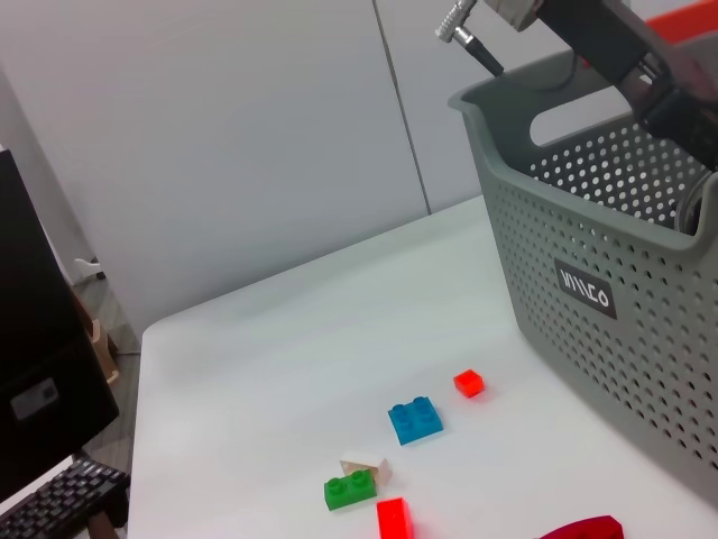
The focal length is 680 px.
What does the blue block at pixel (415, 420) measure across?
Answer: 31 millimetres
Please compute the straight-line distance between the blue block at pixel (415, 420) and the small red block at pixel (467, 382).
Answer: 49 millimetres
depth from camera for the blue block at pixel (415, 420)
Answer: 480 millimetres
